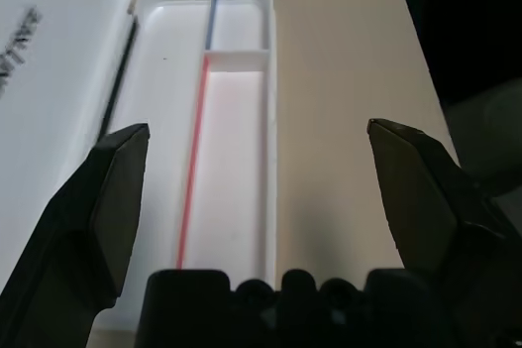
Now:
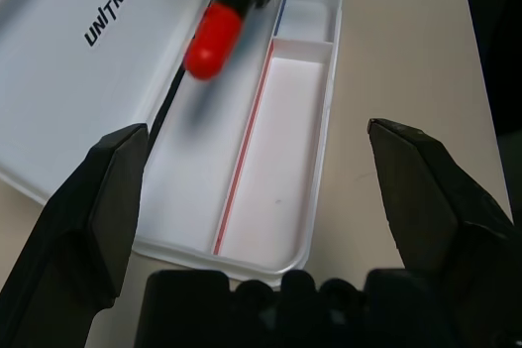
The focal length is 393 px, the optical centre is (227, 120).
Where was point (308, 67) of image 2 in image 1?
[247, 79]
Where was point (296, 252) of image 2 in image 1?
hidden
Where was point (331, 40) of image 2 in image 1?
[267, 46]
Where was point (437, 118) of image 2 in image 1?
[386, 113]
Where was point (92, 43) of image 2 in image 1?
out of view
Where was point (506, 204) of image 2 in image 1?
hidden
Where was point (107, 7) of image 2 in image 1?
[10, 52]
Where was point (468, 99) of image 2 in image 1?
[413, 87]
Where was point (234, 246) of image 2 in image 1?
hidden
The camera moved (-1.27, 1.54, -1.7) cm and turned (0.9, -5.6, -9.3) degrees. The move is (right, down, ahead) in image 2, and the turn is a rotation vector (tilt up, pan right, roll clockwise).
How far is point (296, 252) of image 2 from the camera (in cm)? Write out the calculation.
Match in image 1: hidden, so can't triangulate
Estimated depth ≈ 16.8 cm
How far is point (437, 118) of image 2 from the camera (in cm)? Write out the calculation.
Match in image 1: (386, 113)
Lens distortion: small
Corrected for the turn = (386, 113) rotated by (-0.9, 5.6, 9.3) degrees = (431, 149)
Shift in y = 149 - 118 = 31 px
Pixels from centre = 149 - 120 = 29 px
Depth = (focal length × move down - pixels from centre × move ahead) / shift = (393 × 1.54 - 29 × (-1.7)) / 31 = (605.22 - (-49.3)) / 31 = 654.52 / 31 = 21.1 cm
